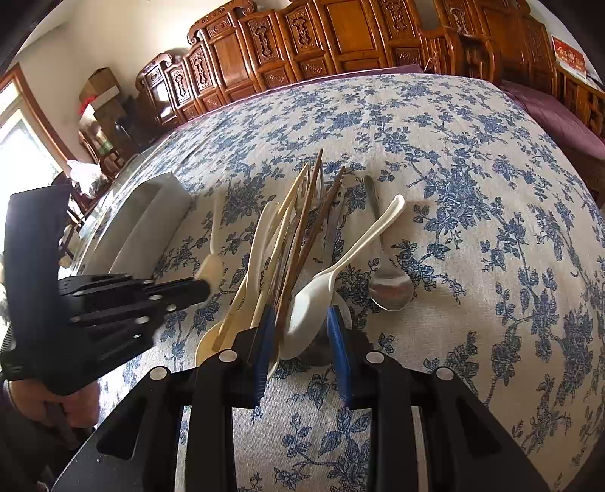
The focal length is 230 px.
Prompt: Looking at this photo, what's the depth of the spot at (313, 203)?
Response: The spot at (313, 203) is at a depth of 8.4 inches.

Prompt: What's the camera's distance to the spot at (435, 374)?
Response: The camera sees the spot at (435, 374) at a depth of 2.6 inches.

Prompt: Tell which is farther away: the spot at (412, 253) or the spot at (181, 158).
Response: In this photo, of the spot at (412, 253) and the spot at (181, 158), the more distant one is the spot at (181, 158).

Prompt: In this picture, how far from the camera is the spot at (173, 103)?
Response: From the viewpoint of this photo, the spot at (173, 103) is 49.2 inches away.

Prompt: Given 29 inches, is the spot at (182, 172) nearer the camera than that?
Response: yes

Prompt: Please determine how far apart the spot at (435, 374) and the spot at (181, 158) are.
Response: The direct distance between the spot at (435, 374) and the spot at (181, 158) works out to 22.8 inches.

